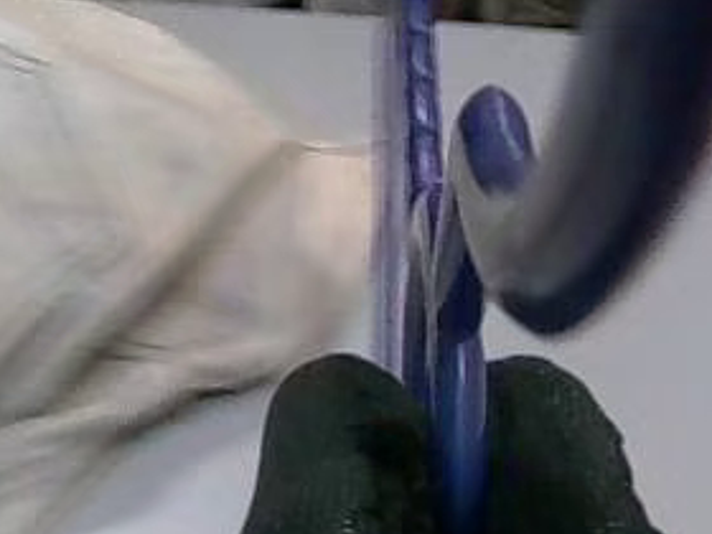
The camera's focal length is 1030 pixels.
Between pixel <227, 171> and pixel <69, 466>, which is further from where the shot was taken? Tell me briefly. Given pixel <69, 466> and pixel <227, 171>, the farther one from the lens is pixel <227, 171>.
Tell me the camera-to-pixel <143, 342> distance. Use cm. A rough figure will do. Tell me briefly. The distance between the lens and pixel <143, 342> is 32 cm.
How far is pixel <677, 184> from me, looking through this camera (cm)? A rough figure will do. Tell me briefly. Relative to the camera, pixel <677, 184> sits at a depth of 6 cm.
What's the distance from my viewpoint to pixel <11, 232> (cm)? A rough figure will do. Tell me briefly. From the viewpoint of this photo, pixel <11, 232> is 29 cm away.
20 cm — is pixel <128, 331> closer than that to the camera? No
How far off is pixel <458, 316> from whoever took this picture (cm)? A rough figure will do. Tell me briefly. Relative to the camera, pixel <458, 316> sits at a depth of 8 cm.
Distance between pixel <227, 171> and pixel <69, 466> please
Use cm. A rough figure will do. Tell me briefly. Going straight from pixel <227, 171> to pixel <69, 466> covers 11 cm.
